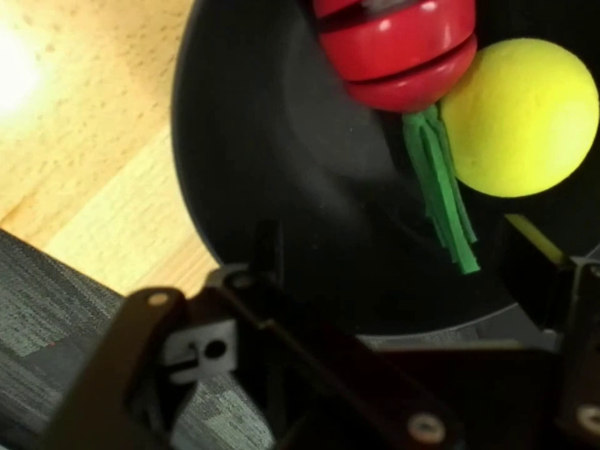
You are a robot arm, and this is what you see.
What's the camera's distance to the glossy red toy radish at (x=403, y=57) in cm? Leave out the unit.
17
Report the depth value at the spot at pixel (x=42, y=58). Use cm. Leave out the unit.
20
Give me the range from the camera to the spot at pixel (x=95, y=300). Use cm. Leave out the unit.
129
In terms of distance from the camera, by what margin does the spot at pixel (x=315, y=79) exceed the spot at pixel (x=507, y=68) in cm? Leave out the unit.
3
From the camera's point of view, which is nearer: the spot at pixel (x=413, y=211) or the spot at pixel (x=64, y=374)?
spot at pixel (x=413, y=211)
